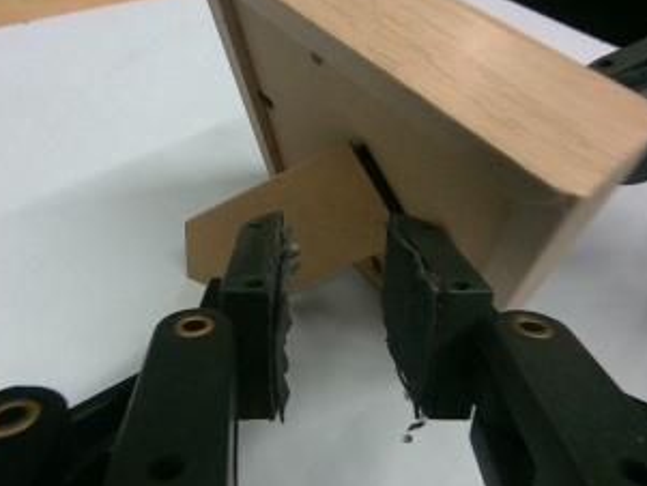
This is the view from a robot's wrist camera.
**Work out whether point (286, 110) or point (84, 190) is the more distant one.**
point (84, 190)

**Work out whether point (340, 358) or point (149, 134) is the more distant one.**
point (149, 134)

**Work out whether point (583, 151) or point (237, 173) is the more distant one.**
point (237, 173)

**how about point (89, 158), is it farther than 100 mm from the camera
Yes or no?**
yes

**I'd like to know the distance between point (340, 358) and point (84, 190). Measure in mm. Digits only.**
134

